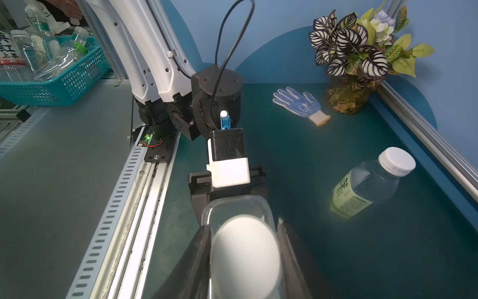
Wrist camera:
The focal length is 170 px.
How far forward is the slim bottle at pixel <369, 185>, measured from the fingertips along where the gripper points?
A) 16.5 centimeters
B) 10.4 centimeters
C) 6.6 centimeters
A
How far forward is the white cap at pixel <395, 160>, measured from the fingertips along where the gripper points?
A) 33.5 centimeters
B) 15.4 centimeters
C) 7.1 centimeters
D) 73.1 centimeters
B
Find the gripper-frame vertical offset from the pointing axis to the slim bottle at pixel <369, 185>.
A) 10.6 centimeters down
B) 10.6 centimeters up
A
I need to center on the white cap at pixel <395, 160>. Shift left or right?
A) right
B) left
A
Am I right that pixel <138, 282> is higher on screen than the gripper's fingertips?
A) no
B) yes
A
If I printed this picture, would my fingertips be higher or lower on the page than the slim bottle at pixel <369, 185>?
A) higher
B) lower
B
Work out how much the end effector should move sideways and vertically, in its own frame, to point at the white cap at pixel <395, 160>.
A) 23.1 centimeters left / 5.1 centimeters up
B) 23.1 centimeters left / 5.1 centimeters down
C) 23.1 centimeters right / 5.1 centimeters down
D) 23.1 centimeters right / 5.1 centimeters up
C
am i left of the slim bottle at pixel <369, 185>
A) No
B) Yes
B
